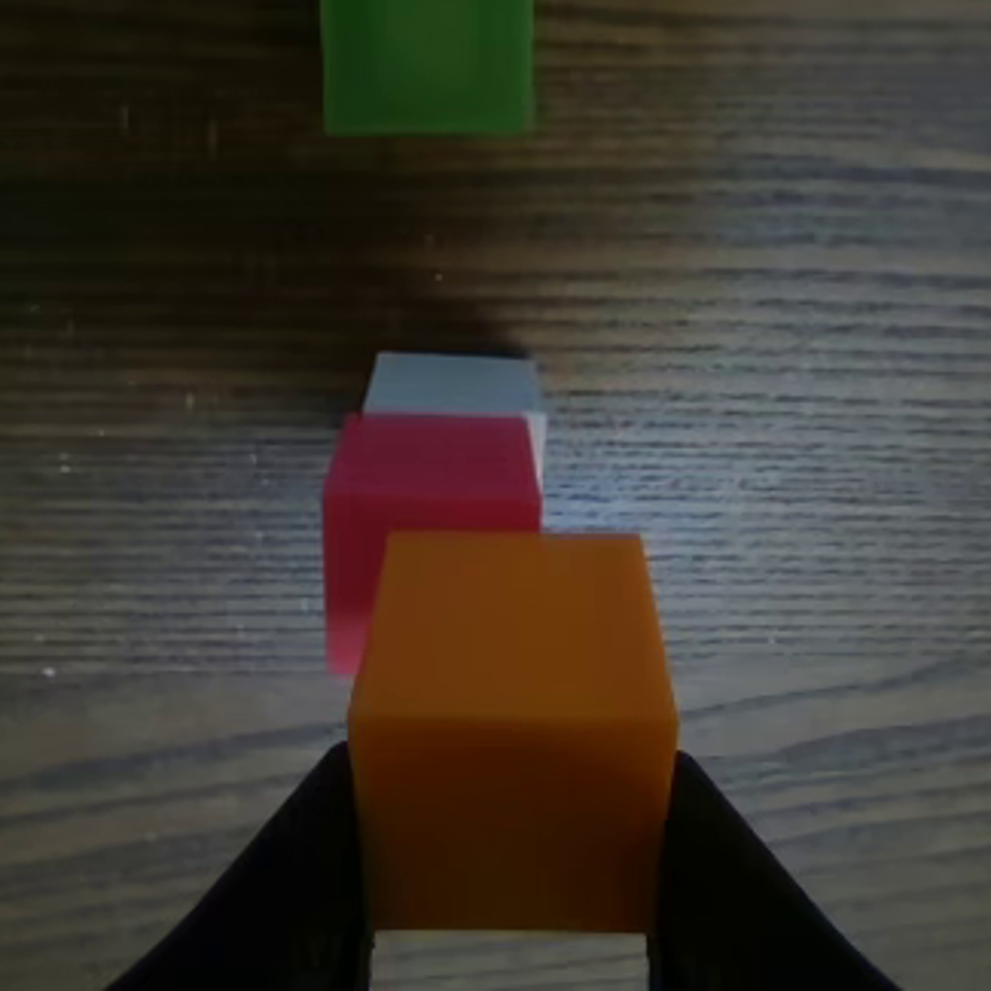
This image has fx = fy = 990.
Width across the orange cube seen at (510,705), please.
Answer: The physical width of the orange cube seen at (510,705) comes out to 0.026 meters.
What is the distance between the camera and the green cube seen at (428,19)?
Answer: The estimated depth of the green cube seen at (428,19) from the camera is 0.118 meters.
From the camera's point of view, which is nearer: the white cube seen at (455,385) or the red cube seen at (431,498)?
Answer: When the white cube seen at (455,385) and the red cube seen at (431,498) are compared by distance to the camera, the closer is the red cube.
